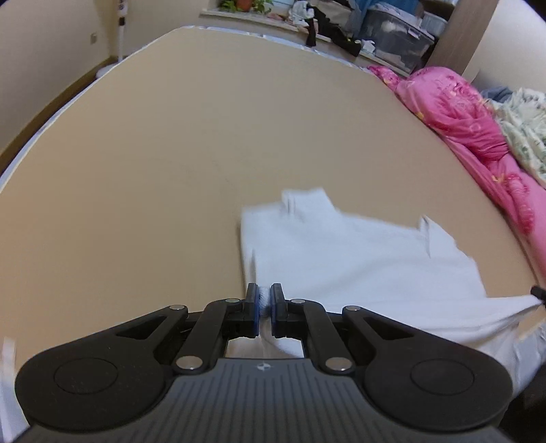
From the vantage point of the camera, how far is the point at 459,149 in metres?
0.866

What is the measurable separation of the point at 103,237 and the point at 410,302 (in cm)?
43.6

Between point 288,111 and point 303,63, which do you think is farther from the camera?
point 303,63

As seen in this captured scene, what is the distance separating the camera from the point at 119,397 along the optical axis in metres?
0.041

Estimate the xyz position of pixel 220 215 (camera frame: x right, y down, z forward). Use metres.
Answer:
(-0.063, -0.013, 0.346)

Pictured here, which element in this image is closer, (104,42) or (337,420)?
(337,420)

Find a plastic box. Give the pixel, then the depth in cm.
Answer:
[396,37], 148.5 cm

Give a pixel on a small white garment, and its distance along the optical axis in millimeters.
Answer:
[358, 259], 356 millimeters

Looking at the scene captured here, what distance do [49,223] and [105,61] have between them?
6.720ft

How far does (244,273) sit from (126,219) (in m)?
0.172

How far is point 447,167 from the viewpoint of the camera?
75.1cm

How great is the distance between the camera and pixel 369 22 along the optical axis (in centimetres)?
165.4

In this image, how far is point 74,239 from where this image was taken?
25.9cm

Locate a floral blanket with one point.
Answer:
(526,136)

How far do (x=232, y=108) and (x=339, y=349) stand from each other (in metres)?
0.569

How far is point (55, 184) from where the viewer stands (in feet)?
0.966

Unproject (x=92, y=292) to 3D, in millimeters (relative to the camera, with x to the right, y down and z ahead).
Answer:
(-198, 77, 232)

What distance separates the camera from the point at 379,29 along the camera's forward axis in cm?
153.9

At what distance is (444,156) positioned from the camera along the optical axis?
81.5cm

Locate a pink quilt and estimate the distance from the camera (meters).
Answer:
(471, 116), 0.825 meters

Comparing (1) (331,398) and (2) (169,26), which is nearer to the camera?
(1) (331,398)
